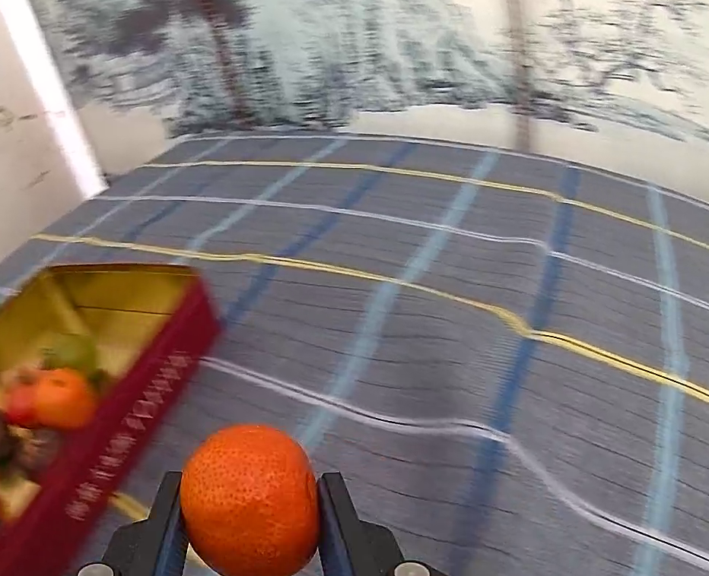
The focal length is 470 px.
* **distance camera to the tangerine at (251, 514) (centimeters):** 9
* **the surface at (181, 498) camera depth (centimeters):** 9
* **the surface at (336, 12) to the tangerine at (251, 514) dist (centimeters):** 74
* **the surface at (141, 564) depth (centimeters):** 7
* **the surface at (97, 291) depth estimate (centimeters):** 34
* **3D dist the surface at (647, 425) to the surface at (181, 498) (centimeters):** 25
* **the surface at (647, 425) distance from lens (centimeters):** 22
* **z offset the surface at (443, 115) from the surface at (400, 302) (centimeters):** 38
